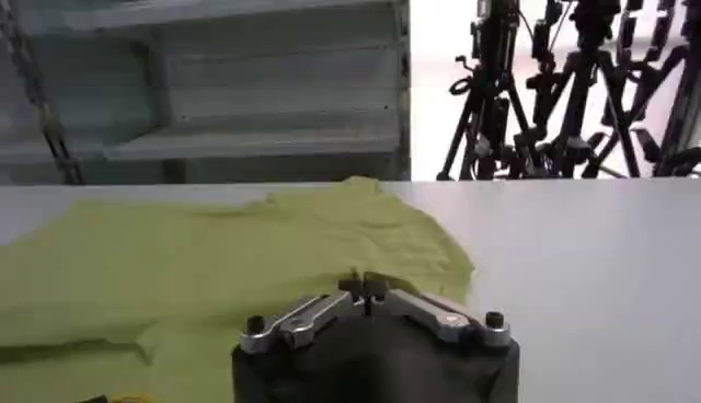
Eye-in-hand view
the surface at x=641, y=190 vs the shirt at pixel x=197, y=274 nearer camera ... shirt at pixel x=197, y=274
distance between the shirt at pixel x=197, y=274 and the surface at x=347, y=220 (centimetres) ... 16.6
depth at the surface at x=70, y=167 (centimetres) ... 102.6
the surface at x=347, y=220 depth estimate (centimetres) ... 41.5
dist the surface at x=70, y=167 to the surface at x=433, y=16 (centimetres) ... 120.3
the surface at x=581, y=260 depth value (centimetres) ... 31.7
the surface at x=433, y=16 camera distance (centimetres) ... 119.7
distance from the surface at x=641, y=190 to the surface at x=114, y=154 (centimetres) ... 128.8
